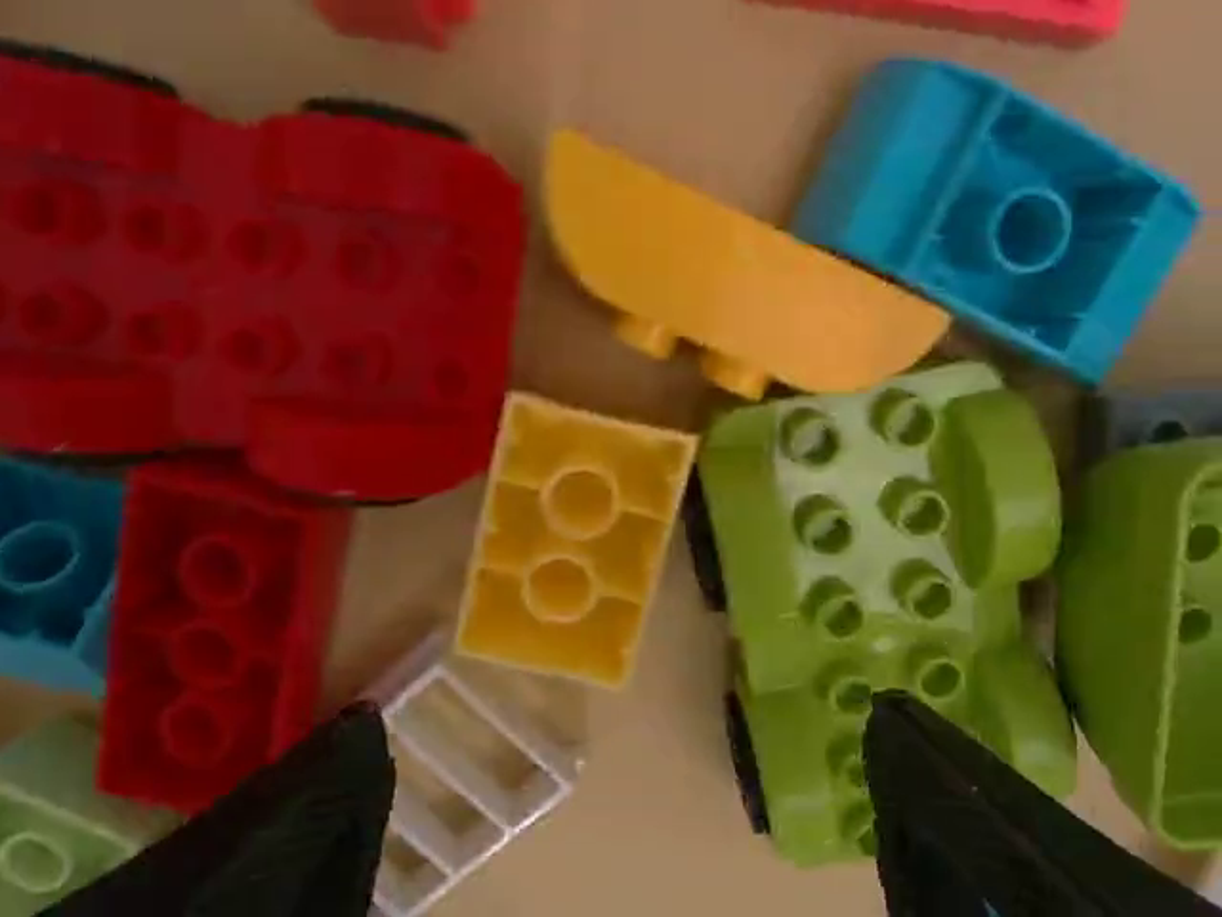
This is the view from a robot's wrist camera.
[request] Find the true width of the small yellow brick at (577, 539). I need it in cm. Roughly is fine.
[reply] 3 centimetres.
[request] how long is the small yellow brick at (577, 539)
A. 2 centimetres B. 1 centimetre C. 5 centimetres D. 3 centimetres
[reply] C
